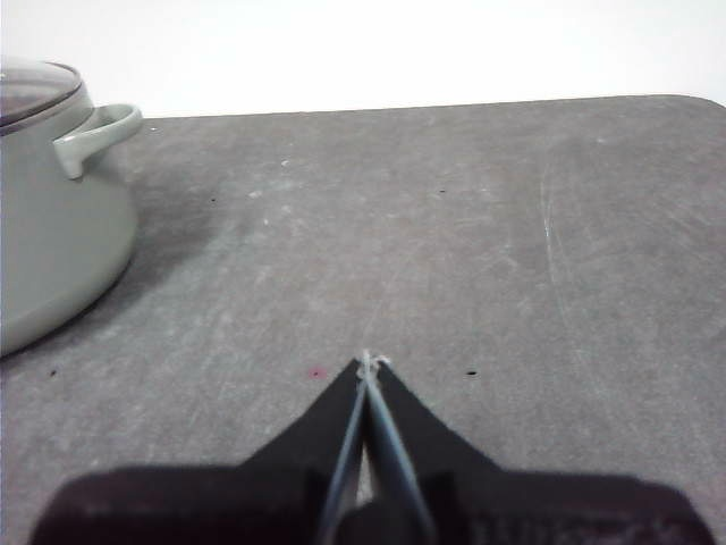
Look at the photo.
What's the distance from my viewpoint to the pot at <50, 206>? Use centimetres. Just the number.
29.6
What's the distance from my viewpoint to the spot at <441, 94>? Use centimetres. Just the number.
70.7
What's the distance from my viewpoint to the spot at <56, 148>? Use centimetres. Just the number.
29.5
What's the distance from my viewpoint to the spot at <356, 48>? Use centimetres. Just the number.
67.6
What's the distance from my viewpoint to the spot at <424, 34>? Use centimetres. Just the number.
66.3
What's the distance from my viewpoint to the spot at <504, 382>? Use centimetres. Just the number.
28.1
